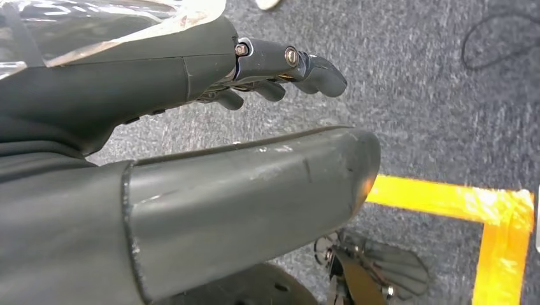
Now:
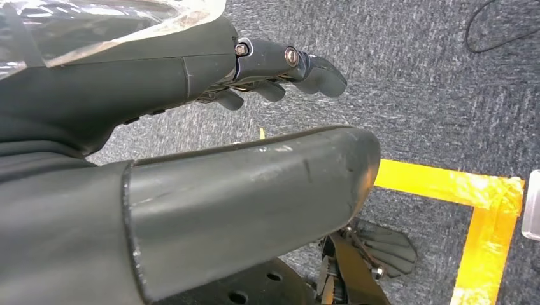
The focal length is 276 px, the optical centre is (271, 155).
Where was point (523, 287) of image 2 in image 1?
out of view
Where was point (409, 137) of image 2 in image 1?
[413, 154]
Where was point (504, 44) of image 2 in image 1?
[500, 60]
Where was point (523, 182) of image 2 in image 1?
[533, 195]
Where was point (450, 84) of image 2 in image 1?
[450, 100]
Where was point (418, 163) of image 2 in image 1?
[423, 180]
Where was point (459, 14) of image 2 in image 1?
[453, 34]
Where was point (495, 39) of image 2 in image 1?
[490, 56]
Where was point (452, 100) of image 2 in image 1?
[453, 116]
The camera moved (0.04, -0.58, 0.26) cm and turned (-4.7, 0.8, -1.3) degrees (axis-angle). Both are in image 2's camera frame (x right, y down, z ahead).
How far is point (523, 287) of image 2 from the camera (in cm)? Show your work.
Match in image 1: out of view, so can't triangulate
Depth by eye ≈ 48.8 cm
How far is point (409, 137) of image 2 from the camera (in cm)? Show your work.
Match in image 1: (413, 154)
Lens distortion: small
Corrected for the turn = (413, 154) rotated by (4.7, -0.8, 1.3) degrees = (409, 135)
Shift in y = 135 - 137 = -2 px, too small to triangulate
Depth by eye ≈ 59.3 cm
